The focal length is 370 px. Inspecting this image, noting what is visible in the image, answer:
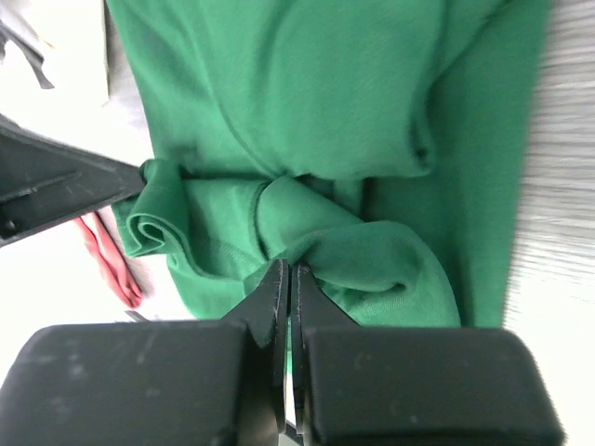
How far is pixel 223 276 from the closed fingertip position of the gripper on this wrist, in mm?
78

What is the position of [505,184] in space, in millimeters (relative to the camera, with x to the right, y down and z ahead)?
(72, -13, 127)

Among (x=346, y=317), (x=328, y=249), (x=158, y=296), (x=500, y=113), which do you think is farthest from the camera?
(x=158, y=296)

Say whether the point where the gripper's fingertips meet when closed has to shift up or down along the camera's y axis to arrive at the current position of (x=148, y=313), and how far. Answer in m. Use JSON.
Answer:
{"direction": "down", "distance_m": 0.124}

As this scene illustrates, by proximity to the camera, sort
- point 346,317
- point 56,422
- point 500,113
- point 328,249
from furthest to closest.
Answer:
point 328,249, point 500,113, point 346,317, point 56,422

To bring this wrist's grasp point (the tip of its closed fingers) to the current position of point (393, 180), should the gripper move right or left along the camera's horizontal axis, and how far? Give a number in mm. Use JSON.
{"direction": "right", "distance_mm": 43}

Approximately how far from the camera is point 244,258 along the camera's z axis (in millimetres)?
203

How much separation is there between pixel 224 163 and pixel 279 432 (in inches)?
6.11

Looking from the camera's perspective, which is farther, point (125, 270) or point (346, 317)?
point (125, 270)

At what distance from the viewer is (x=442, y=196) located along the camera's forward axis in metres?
0.14

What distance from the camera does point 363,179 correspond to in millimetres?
159

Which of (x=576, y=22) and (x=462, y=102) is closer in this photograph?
(x=576, y=22)

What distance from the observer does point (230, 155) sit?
0.665 ft

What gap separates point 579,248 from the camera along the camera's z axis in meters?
0.12

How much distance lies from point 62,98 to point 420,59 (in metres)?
0.33

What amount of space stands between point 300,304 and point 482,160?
8.3 cm

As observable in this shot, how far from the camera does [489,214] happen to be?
134 mm

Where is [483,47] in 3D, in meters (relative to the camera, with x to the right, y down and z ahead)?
(0.056, -0.053, 0.110)

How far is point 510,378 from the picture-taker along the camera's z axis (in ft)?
0.10

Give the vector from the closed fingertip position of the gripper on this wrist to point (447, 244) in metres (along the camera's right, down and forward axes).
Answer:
(0.065, -0.009, 0.002)

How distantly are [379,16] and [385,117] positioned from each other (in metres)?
0.03

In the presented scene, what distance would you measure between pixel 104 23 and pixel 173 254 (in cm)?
16.3

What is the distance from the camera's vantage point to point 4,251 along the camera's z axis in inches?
24.54

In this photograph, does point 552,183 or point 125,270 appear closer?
point 552,183

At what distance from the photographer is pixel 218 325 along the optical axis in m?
0.04

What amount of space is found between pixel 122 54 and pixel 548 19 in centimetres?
26.0

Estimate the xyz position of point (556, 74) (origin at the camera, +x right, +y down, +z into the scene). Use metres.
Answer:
(0.076, -0.044, 0.106)
